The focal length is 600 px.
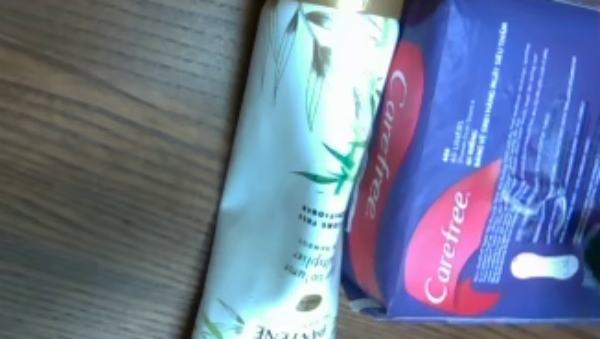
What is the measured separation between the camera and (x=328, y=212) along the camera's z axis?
0.205 m

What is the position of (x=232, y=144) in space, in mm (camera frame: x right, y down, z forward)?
(-27, -10, 239)

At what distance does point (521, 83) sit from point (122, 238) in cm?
15.9

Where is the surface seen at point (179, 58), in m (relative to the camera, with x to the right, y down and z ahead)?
(-0.046, -0.042, 0.227)

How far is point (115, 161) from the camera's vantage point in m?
0.228

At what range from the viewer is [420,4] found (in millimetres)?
200

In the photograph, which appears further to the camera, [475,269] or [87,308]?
[87,308]

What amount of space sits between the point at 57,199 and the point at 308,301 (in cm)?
10.2

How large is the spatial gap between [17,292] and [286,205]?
113 millimetres

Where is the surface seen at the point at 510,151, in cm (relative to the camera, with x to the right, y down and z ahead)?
(7.2, -0.6, 20.8)

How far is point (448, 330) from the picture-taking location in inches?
11.32

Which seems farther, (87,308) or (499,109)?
(87,308)

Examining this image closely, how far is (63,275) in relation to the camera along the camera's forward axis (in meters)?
0.231

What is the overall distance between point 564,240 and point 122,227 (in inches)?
6.59

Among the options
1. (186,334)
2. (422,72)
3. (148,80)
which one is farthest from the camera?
(186,334)

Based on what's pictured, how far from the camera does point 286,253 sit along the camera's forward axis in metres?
0.211

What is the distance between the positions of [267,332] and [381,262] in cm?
4.9

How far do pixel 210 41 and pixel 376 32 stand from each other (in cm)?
6.8

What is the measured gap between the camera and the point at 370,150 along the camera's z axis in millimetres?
212

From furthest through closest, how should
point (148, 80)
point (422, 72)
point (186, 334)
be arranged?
point (186, 334), point (148, 80), point (422, 72)

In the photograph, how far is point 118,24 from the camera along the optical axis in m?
0.218

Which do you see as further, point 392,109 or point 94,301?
point 94,301

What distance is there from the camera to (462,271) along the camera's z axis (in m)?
0.214
